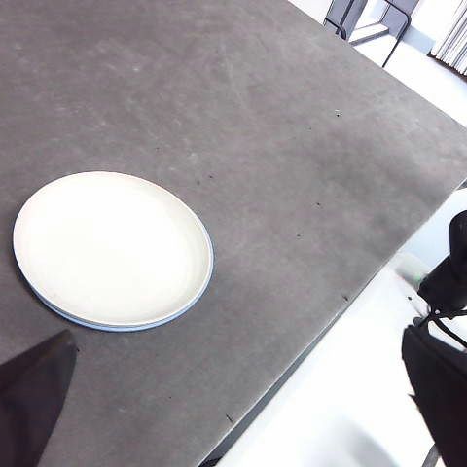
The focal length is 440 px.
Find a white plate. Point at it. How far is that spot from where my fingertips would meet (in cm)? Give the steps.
Where the fingertips would meet: at (244, 340), depth ~ 12.3 cm
White plate: at (113, 252), depth ~ 48.8 cm
Forward = object depth - fingertip depth = 48.8 - 12.3 = 36.5 cm
Right of the fingertips ~ -14.2 cm
Down from the fingertips ~ -0.9 cm
Total distance = sqrt(forward**2 + right**2 + down**2) = sqrt(36.5**2 + (-14.2)**2 + (-0.9)**2) = 39.2 cm
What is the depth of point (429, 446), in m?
0.46
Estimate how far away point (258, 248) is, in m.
0.57
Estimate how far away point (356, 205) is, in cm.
68.3
